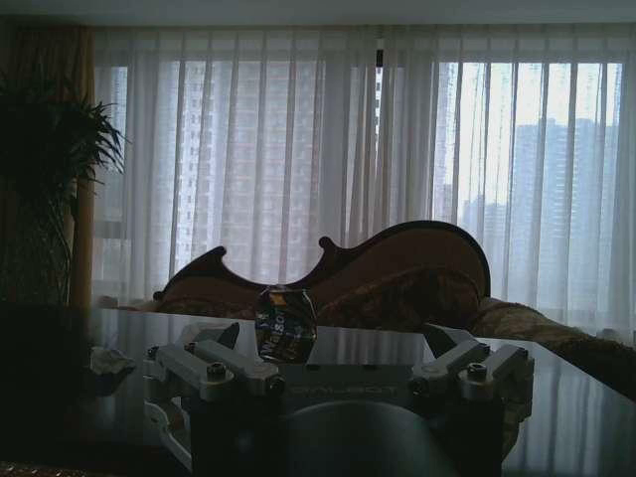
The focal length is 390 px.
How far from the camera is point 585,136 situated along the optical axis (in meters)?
2.38

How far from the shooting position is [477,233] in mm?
2446

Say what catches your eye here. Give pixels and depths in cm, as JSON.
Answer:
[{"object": "table", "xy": [556, 398], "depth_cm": 44.2}]

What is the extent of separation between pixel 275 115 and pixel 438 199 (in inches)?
46.97

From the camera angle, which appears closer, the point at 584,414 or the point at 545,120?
the point at 584,414

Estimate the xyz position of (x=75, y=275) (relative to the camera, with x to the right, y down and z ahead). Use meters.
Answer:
(-1.610, 0.236, 2.602)

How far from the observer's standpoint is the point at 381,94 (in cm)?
251.9

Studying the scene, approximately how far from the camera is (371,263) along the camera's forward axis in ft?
6.18

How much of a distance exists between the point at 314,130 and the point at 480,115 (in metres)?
1.06

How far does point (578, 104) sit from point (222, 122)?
2272 mm

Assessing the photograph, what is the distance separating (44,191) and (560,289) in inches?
116.76

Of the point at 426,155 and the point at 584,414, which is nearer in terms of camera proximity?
the point at 584,414

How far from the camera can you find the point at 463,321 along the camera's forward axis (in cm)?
155.6

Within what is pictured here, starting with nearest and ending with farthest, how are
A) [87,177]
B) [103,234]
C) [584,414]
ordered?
[584,414] → [87,177] → [103,234]

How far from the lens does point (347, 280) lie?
189.0 cm

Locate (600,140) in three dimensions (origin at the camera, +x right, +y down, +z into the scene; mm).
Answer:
(1774, -620, 2375)

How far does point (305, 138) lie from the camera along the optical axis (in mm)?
2548

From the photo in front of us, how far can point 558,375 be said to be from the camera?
1.721 ft
